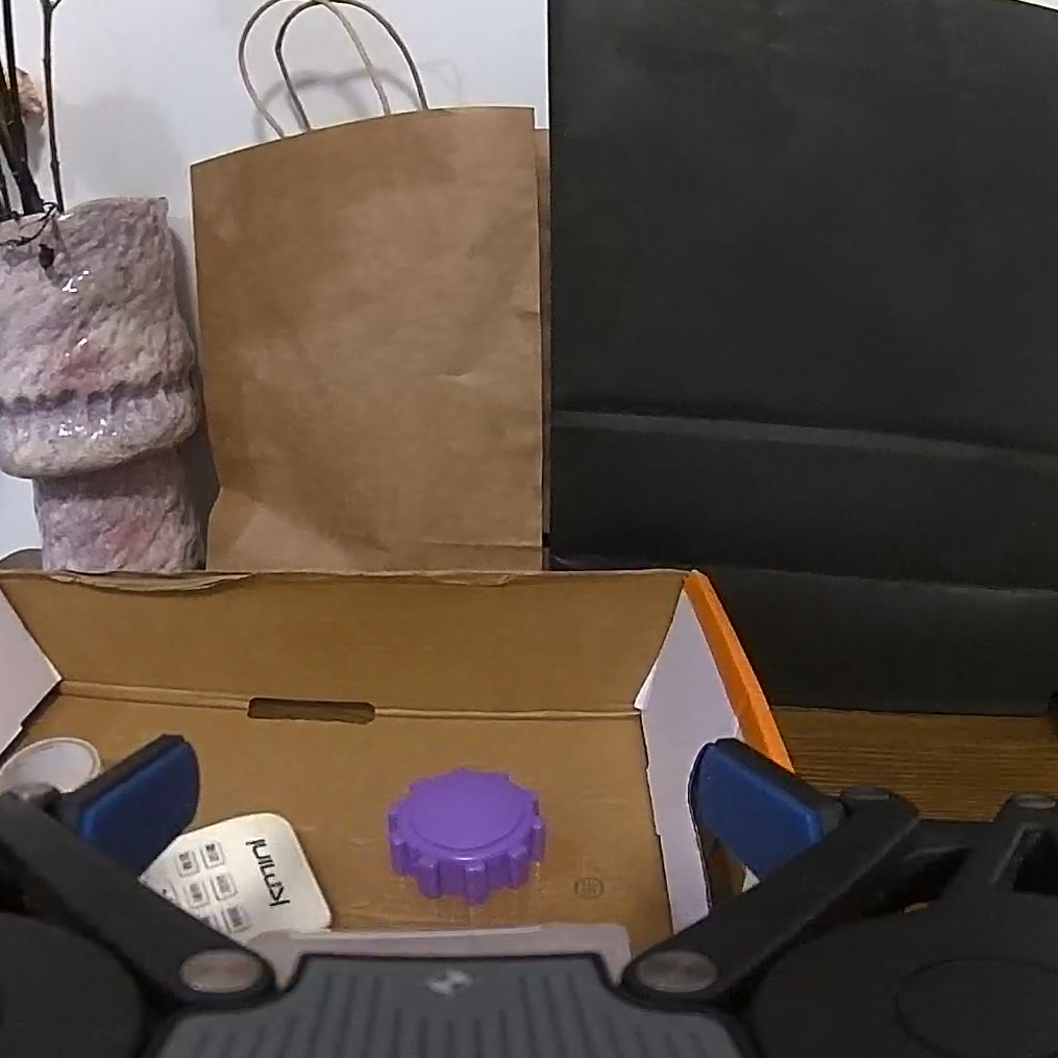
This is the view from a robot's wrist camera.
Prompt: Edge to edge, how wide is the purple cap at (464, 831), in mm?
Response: 52

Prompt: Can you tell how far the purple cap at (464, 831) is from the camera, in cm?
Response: 24.4

